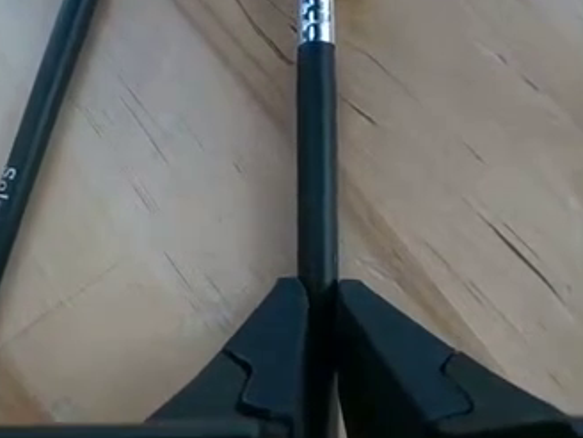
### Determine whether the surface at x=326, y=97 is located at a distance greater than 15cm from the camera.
no

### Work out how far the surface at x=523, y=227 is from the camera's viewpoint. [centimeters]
Looks like 10.6cm.

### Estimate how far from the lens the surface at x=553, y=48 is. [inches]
4.4in from the camera.

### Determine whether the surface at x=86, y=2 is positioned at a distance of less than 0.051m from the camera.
no

